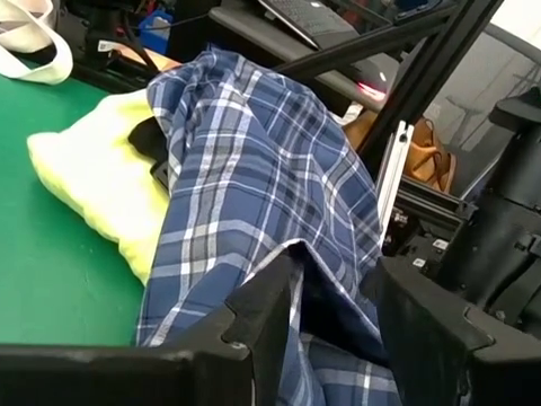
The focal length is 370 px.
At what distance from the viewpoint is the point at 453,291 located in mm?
210

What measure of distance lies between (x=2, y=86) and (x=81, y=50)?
3.45 inches

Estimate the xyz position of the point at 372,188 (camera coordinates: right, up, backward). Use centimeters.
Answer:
(8.8, 1.2, -31.0)

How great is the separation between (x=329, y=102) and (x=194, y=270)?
1.811 feet

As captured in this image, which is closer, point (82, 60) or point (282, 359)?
point (282, 359)

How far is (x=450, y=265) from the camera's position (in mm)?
220

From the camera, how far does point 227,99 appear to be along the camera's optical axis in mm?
241

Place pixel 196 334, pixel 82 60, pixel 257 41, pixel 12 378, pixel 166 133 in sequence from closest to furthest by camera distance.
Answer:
pixel 12 378
pixel 196 334
pixel 166 133
pixel 82 60
pixel 257 41

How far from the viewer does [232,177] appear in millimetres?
199

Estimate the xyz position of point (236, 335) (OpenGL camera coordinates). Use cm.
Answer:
(-0.6, -2.2, -6.0)

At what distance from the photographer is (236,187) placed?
0.636 feet

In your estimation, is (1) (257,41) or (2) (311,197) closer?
(2) (311,197)

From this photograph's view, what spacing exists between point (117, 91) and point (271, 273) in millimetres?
394

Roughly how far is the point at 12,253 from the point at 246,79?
19.0 cm

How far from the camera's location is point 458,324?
0.204 ft

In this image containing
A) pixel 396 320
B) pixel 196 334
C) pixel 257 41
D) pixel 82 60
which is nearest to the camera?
pixel 196 334

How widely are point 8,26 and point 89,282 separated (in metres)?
0.30

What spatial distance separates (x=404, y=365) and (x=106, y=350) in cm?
6.8

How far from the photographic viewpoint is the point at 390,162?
0.42 meters

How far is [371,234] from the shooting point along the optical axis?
11.96 inches

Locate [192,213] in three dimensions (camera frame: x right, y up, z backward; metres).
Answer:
(-0.041, -0.006, -0.196)

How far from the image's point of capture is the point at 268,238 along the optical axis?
7.07 inches

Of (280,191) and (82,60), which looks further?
(82,60)
